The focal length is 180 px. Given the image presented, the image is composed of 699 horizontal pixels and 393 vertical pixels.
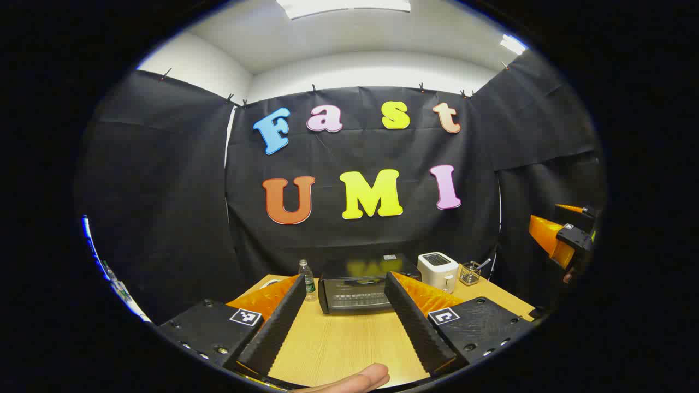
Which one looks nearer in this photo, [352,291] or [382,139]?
[352,291]

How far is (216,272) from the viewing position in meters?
0.688

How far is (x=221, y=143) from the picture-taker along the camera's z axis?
810 mm

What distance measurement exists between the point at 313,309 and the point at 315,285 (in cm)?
18.4

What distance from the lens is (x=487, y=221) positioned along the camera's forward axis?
0.777 m

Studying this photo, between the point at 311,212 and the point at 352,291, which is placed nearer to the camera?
the point at 352,291

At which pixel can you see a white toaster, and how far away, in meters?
(438, 270), 0.495 meters

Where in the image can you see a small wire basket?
(469,273)

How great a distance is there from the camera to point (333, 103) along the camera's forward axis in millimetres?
967

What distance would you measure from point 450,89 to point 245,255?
212.0cm

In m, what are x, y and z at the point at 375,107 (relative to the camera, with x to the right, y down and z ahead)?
(0.183, -0.678, 0.970)

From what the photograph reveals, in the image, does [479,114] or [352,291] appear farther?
[479,114]

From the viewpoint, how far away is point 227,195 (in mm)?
873

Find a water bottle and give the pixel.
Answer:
(307, 279)

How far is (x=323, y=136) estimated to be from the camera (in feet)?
3.117

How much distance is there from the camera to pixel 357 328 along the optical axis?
402 mm

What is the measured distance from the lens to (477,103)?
838mm

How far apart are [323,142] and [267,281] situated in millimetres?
898

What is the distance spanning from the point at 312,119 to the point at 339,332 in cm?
118.7

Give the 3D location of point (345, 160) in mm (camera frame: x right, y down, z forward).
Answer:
(-9, -254, 948)
